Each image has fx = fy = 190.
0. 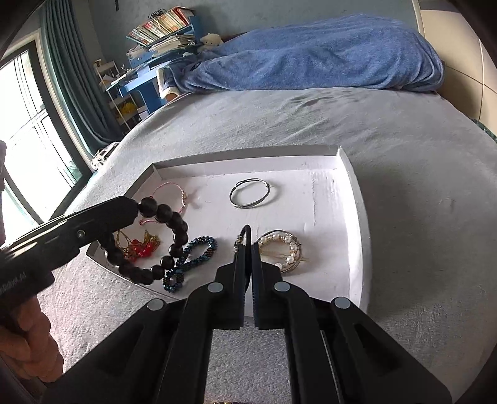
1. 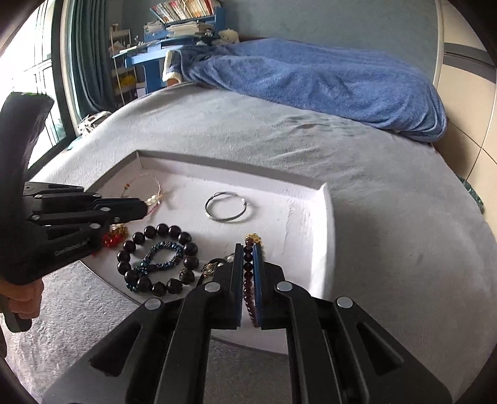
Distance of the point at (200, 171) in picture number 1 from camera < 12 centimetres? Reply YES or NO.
NO
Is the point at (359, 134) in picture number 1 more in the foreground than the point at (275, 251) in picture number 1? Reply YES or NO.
NO
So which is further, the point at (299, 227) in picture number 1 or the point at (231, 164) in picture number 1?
the point at (231, 164) in picture number 1
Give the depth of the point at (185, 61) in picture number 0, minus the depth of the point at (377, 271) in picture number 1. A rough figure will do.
65 centimetres
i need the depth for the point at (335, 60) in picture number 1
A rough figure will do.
around 66 centimetres
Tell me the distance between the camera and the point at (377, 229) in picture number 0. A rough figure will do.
around 16 centimetres
